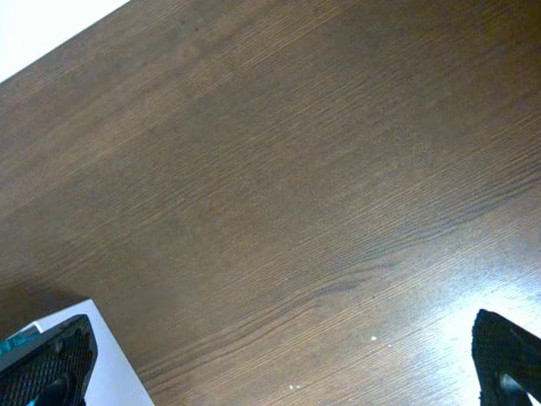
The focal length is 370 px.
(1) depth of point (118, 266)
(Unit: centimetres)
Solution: Its depth is about 42.6 cm.
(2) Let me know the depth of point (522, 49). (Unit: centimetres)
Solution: Maybe 39.6 cm.
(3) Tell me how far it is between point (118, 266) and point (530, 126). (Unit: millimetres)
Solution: roughly 486 mm
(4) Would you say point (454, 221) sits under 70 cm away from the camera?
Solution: yes
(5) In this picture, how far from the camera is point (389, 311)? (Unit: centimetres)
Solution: 40.0 cm or so.
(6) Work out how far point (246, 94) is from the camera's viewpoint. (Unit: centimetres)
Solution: I'd say 41.9 cm.
